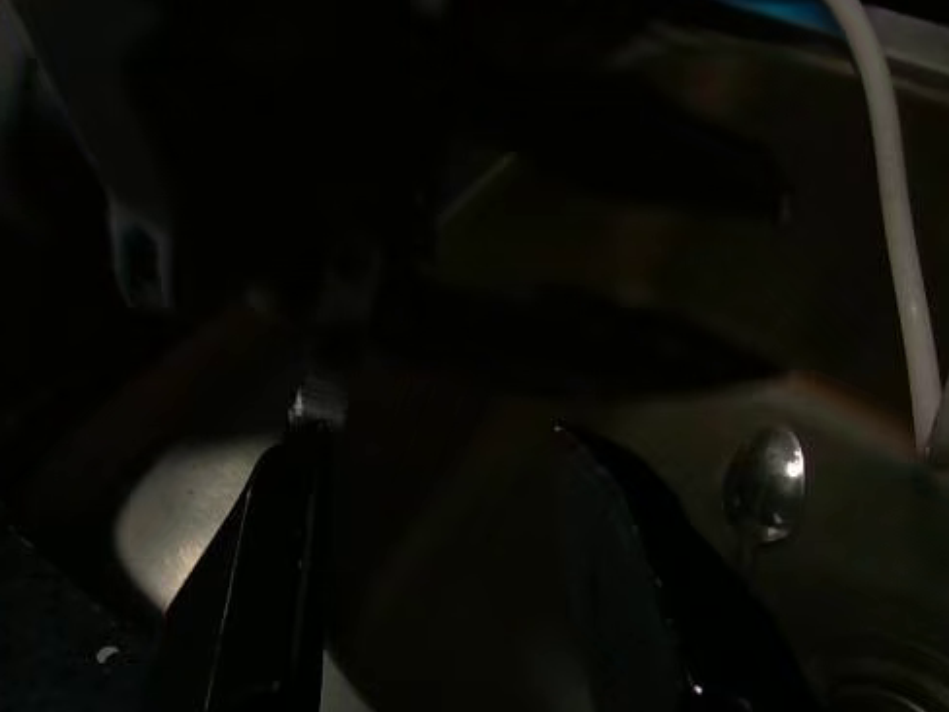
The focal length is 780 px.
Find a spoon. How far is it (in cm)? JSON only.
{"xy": [765, 479], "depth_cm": 42.8}
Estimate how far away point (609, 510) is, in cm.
8.7
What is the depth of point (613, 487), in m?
0.089
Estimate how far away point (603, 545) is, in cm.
8.9
